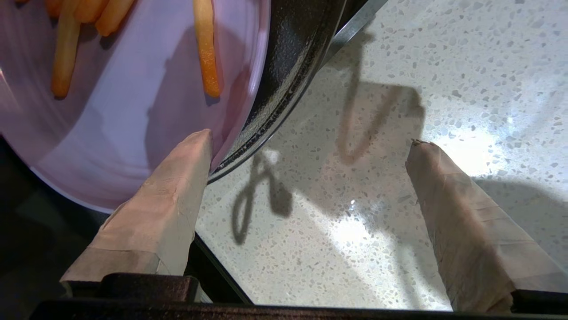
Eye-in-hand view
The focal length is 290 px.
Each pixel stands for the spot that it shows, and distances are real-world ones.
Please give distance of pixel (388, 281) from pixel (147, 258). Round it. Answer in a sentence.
They're about 20 centimeters apart.
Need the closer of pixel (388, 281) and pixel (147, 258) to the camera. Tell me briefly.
Should be pixel (147, 258).
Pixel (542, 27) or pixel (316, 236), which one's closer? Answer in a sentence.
That would be pixel (542, 27).
